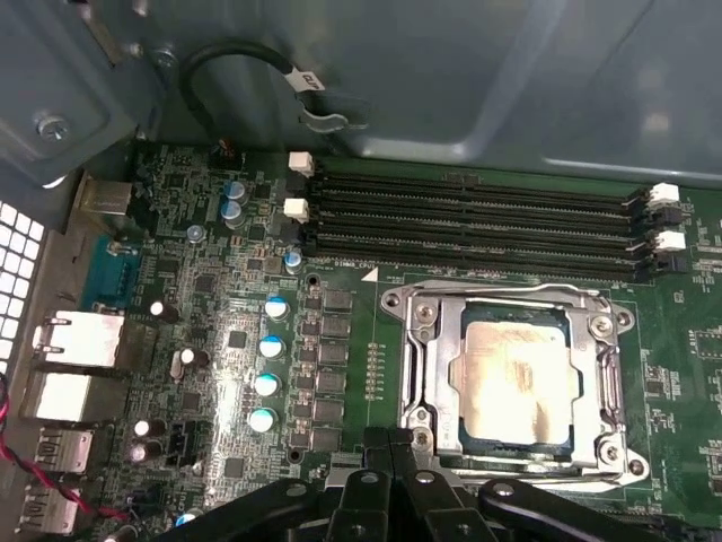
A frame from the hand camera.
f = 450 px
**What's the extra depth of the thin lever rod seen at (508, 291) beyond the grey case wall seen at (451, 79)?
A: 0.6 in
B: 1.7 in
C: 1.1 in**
C

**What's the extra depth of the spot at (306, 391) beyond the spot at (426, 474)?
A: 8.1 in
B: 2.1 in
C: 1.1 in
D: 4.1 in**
B

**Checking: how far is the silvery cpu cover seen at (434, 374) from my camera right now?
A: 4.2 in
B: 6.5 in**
B

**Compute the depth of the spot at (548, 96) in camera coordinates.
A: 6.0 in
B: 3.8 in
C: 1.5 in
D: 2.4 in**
A

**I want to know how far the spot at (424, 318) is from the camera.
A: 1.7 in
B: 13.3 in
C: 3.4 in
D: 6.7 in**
D

